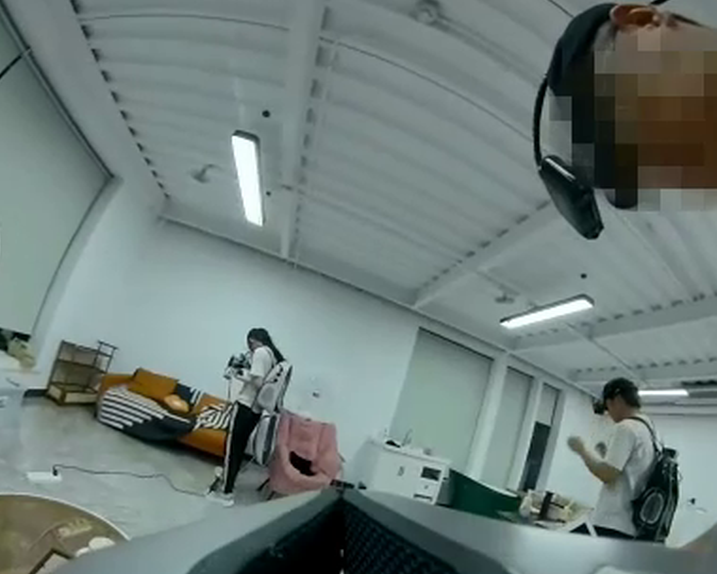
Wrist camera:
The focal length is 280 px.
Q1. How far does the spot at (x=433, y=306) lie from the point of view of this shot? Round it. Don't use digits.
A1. fourteen feet

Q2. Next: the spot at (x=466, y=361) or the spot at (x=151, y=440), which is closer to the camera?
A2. the spot at (x=151, y=440)

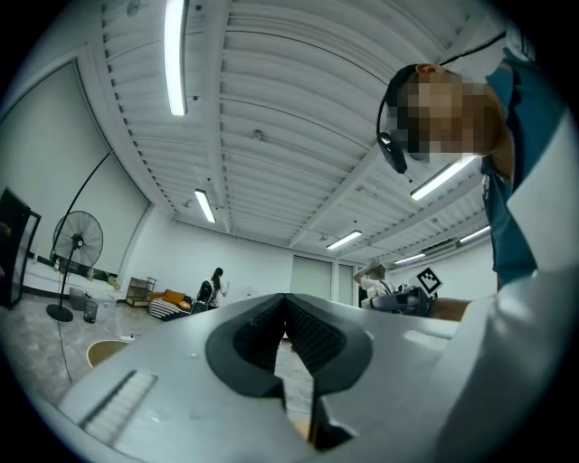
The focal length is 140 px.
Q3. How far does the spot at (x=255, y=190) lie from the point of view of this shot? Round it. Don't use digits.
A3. eight feet

